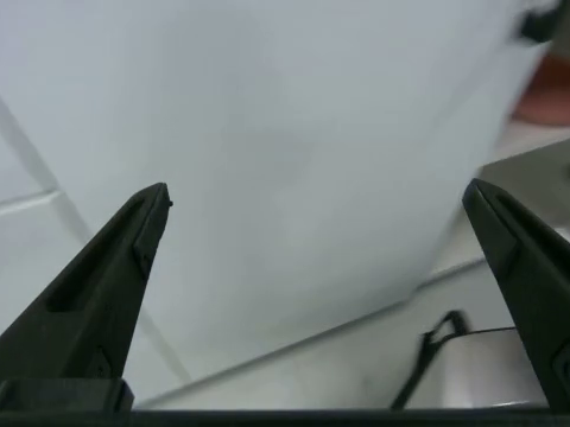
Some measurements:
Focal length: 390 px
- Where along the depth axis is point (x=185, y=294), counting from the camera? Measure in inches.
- 13.4 inches.
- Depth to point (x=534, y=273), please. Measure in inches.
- 3.6 inches.
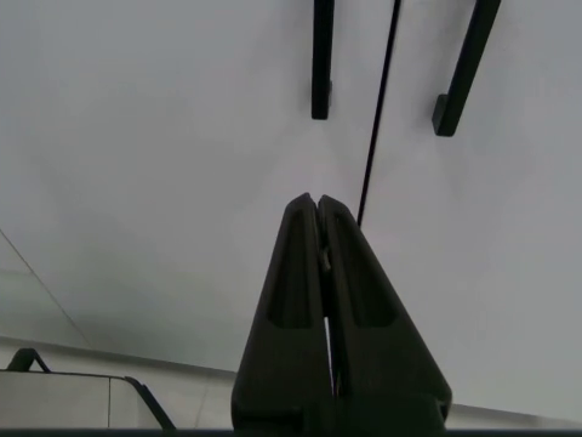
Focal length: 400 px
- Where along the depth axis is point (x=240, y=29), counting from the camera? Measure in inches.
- 8.2 inches.
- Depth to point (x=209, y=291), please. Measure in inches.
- 16.9 inches.
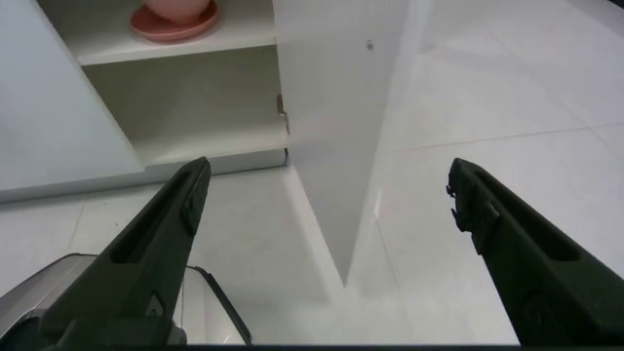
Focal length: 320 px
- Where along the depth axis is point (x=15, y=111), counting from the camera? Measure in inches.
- 23.1 inches.
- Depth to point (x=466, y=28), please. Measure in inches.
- 50.5 inches.
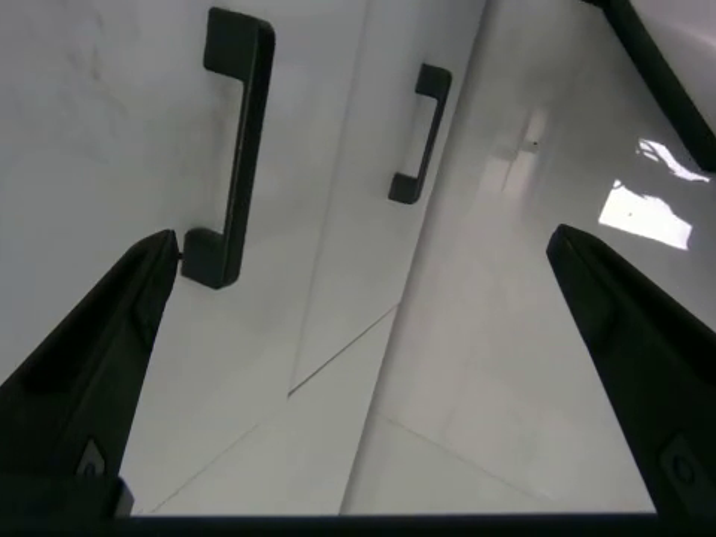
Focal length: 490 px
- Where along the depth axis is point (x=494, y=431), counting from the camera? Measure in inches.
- 22.6 inches.
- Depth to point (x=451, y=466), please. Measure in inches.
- 23.9 inches.
